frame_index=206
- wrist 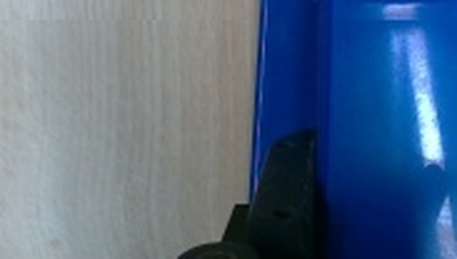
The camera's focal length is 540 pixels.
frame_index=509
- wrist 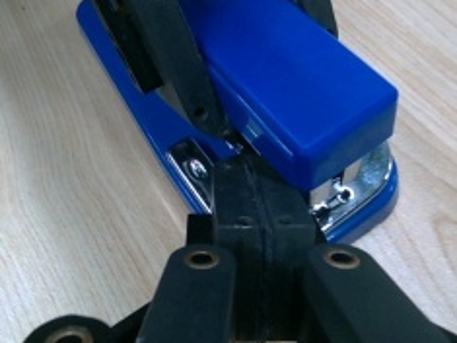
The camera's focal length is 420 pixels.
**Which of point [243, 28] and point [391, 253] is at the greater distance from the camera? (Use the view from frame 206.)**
point [243, 28]

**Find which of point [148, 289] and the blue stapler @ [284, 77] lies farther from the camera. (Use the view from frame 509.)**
point [148, 289]

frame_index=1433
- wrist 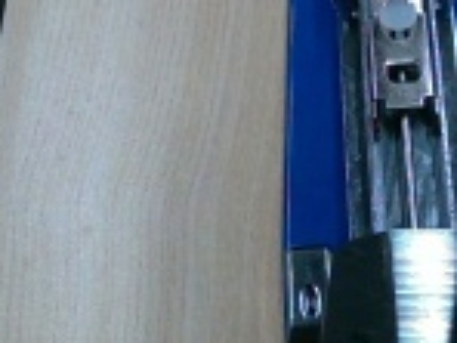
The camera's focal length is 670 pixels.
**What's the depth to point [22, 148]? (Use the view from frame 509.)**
roughly 14.9 centimeters

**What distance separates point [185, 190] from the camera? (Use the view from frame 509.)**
roughly 12.2 centimeters

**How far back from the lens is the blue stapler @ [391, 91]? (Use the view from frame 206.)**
roughly 8.1 centimeters

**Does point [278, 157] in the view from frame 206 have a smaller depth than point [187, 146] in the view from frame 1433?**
yes

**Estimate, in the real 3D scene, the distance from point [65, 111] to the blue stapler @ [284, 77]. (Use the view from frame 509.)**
roughly 10.2 centimeters

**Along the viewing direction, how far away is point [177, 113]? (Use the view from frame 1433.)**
roughly 17.3 centimeters

